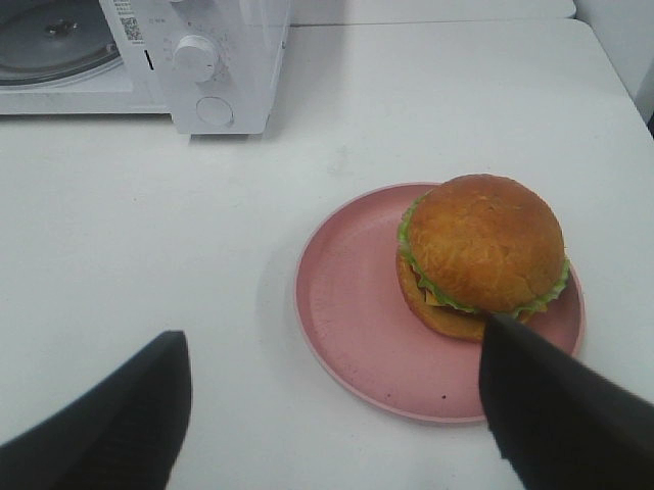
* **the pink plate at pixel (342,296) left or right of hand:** Right
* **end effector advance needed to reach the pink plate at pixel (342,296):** 26.6 cm
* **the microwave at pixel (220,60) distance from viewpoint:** 46.6 cm
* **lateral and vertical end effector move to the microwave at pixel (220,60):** Left: 8.9 cm; up: 4.6 cm
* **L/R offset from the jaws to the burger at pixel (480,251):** Right: 10.1 cm
